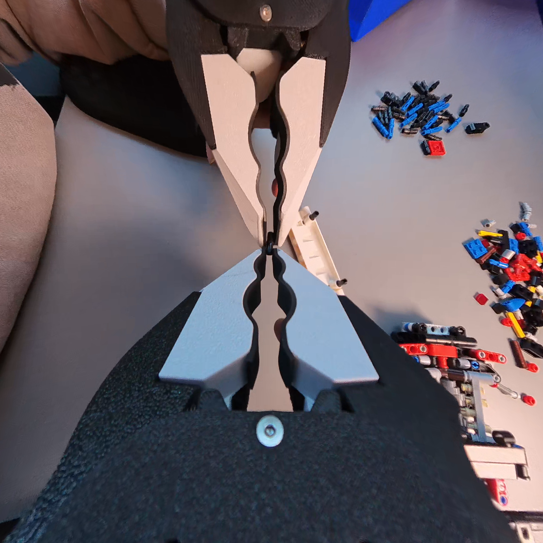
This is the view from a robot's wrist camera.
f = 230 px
From the camera, how far is the spot at pixel (x=232, y=375)? A rough figure will do.
approx. 0.07 m
What is the distance between the camera and the spot at pixel (x=504, y=134)? A rough figure will do.
approx. 0.27 m
Need depth of the spot at pixel (x=256, y=175) from the camera. A rough figure will do.
approx. 0.13 m
Would you say the spot at pixel (x=231, y=338) or the spot at pixel (x=417, y=247) is farther from the camera?
the spot at pixel (x=417, y=247)
I'm trying to tell which is farther from the camera, the spot at pixel (x=507, y=181) or the spot at pixel (x=128, y=77).
the spot at pixel (x=507, y=181)
If I drew a straight line from the spot at pixel (x=507, y=181) to the spot at pixel (x=504, y=134), how long would it be? A rough figure will do.
approx. 0.07 m
How far do you reckon the spot at pixel (x=256, y=175) is from the spot at pixel (x=232, y=375)? A rough figure will do.
approx. 0.11 m
